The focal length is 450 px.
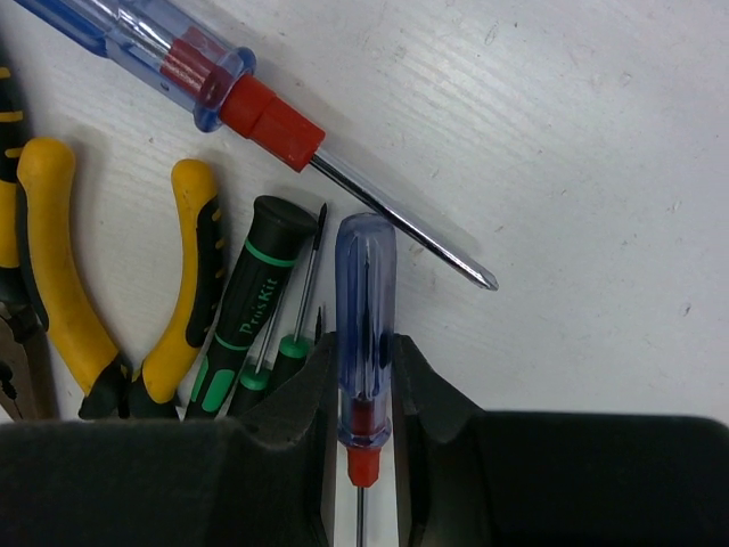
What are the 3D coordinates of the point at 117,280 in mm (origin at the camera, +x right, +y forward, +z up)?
(-84, 148, -1)

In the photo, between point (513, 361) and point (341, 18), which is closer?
point (341, 18)

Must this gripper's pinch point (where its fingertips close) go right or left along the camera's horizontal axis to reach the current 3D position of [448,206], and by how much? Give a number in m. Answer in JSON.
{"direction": "right", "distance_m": 0.027}

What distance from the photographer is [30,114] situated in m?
0.13

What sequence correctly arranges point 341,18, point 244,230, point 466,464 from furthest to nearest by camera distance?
point 244,230
point 341,18
point 466,464

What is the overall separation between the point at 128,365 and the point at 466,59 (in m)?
0.15

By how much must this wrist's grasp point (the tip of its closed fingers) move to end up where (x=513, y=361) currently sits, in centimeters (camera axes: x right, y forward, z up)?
(5.6, 2.1, -0.9)

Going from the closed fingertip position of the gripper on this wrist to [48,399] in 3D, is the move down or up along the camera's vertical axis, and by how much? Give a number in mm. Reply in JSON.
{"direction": "down", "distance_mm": 22}

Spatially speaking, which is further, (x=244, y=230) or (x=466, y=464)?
(x=244, y=230)

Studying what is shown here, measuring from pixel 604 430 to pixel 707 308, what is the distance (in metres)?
0.17

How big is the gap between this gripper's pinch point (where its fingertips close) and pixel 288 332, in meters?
0.03

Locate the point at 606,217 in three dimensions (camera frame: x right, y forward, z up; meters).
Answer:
(0.079, 0.149, 0.020)

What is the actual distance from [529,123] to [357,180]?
55 millimetres

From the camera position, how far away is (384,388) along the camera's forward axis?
0.512 feet

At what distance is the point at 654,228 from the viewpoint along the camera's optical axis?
5.95 inches

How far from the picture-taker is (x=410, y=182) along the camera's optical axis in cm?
14.0

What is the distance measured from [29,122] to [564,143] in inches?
6.24

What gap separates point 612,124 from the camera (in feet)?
0.45

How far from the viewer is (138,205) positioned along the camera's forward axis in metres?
0.14

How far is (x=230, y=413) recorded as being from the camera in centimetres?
16.1

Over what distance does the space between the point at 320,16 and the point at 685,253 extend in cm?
14.3

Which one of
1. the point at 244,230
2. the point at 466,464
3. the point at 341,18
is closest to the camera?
the point at 466,464

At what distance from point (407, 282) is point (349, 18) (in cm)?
8.1

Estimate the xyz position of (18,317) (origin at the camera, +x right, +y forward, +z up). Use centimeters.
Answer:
(-11.4, 14.3, -1.3)

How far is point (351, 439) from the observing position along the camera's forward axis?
0.519 ft

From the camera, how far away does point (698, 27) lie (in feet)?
0.42
